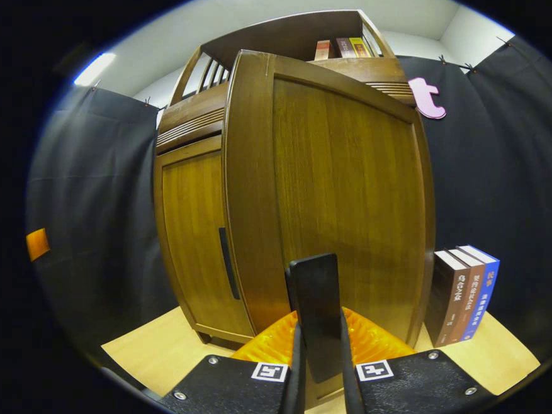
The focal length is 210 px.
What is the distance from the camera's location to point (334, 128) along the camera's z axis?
0.192 metres

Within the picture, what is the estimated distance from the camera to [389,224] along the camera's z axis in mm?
220

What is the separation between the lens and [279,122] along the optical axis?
0.168 m

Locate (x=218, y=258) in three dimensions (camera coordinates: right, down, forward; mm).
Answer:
(-120, 114, 387)

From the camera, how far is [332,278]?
0.408 feet

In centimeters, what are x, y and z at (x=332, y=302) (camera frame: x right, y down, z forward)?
(3.6, 7.4, 12.0)

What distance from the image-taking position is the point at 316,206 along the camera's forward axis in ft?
0.602

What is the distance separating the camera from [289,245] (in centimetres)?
16.7

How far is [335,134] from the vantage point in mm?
193

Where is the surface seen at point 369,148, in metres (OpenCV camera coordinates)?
(0.106, -0.080, 0.211)

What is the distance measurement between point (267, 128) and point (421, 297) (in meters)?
0.365

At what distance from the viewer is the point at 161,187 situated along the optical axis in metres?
0.422

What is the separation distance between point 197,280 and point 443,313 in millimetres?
581

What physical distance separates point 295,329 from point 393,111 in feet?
1.026

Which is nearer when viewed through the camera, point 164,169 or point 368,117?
point 368,117

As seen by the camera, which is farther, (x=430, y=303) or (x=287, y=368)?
(x=430, y=303)

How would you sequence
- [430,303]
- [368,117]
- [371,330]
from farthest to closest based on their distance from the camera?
[430,303] > [368,117] > [371,330]

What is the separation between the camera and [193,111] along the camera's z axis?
15.86 inches

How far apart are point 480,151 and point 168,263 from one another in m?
1.282

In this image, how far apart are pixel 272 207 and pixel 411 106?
1.002ft

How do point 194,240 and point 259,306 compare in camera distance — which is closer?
point 259,306

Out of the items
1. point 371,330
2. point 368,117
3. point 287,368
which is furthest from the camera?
point 368,117

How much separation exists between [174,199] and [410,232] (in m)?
0.459
